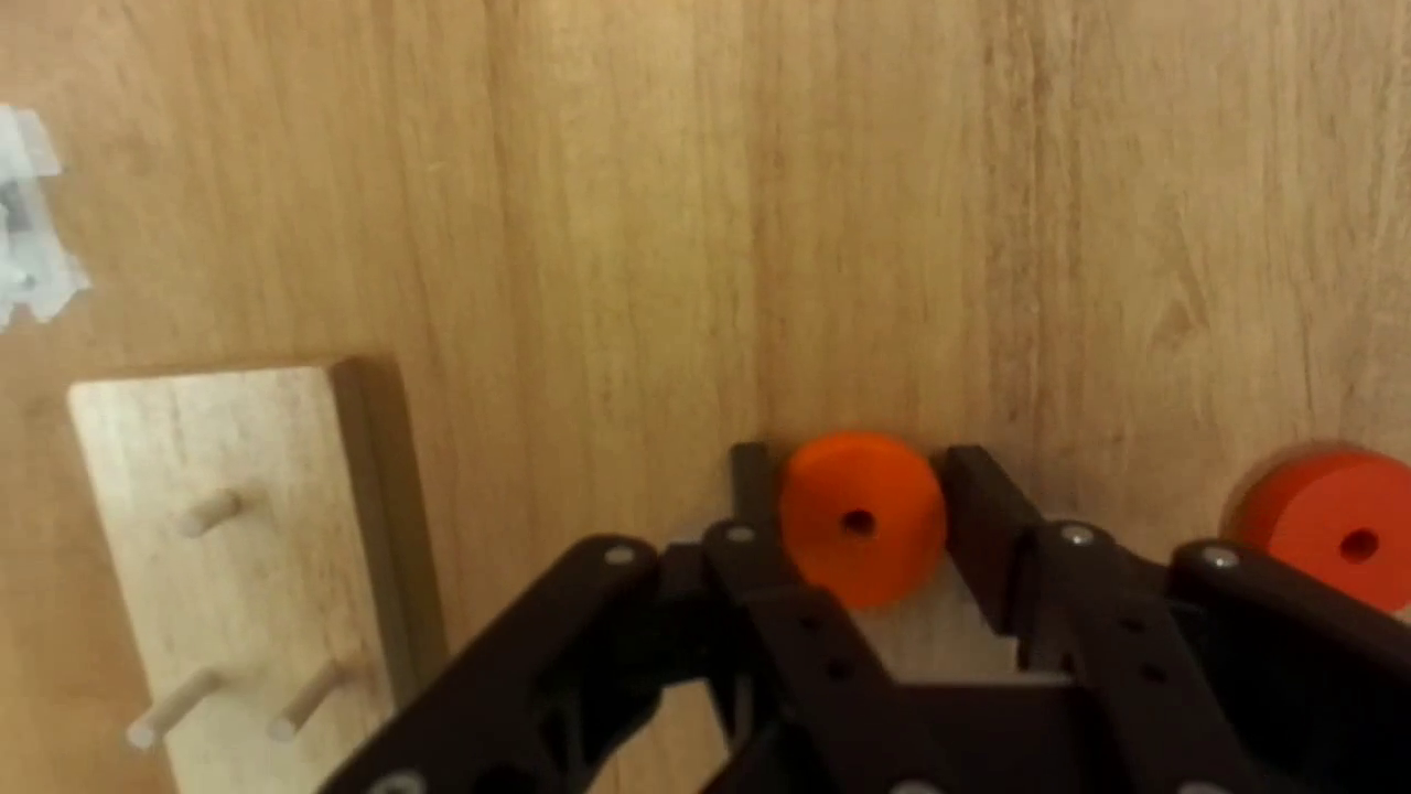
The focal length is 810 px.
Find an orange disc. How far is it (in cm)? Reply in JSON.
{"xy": [863, 564], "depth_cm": 16.2}
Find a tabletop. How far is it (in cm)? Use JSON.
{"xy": [595, 243], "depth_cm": 16.0}
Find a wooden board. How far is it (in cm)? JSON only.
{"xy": [221, 437], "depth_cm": 16.1}
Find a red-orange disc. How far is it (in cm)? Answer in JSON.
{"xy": [1329, 513], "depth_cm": 16.0}
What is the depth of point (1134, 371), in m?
0.16
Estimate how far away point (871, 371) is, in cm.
16.5
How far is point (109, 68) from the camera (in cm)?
15.4
